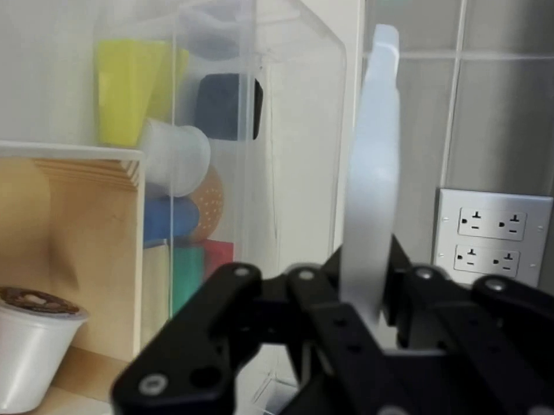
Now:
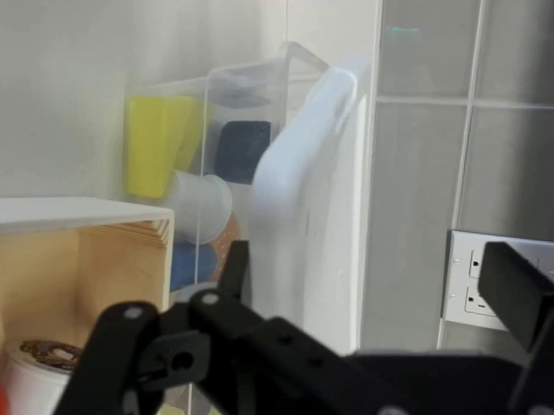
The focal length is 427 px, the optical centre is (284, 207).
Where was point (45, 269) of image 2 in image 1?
[14, 215]
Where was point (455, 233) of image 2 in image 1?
[444, 190]
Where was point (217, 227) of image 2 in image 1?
[194, 180]
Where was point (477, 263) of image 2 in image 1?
[466, 220]
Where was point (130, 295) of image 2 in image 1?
[103, 242]
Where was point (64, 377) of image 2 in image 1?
[34, 317]
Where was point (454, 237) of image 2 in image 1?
[443, 195]
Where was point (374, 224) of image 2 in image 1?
hidden
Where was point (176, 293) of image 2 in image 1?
[157, 247]
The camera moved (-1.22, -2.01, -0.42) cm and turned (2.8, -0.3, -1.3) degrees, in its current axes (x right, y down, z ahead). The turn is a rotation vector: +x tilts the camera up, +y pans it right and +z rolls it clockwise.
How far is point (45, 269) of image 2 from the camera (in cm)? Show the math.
Match in image 1: (14, 215)
Lens distortion: small
Corrected for the turn = (14, 215) rotated by (-2.8, 0.3, 1.3) degrees = (16, 230)
Parallax in y = 230 - 269 = -39 px
Pixels from centre = 230 - 207 = 23 px
Depth = (focal length * move down - pixels from centre * move ahead) / parallax = (427 * (-2.01) - 23 * (-0.42)) / (-39) = (-858.27 - (-9.66)) / (-39) = -848.61 / (-39) = 21.8 cm
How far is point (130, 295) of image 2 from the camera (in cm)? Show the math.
Match in image 1: (103, 242)
Lens distortion: small
Corrected for the turn = (103, 242) rotated by (-2.8, 0.3, 1.3) degrees = (104, 259)
Parallax in y = 259 - 295 = -36 px
Pixels from centre = 259 - 207 = 52 px
Depth = (focal length * move down - pixels from centre * move ahead) / parallax = (427 * (-2.01) - 52 * (-0.42)) / (-36) = (-858.27 - (-21.84)) / (-36) = -836.43 / (-36) = 23.2 cm
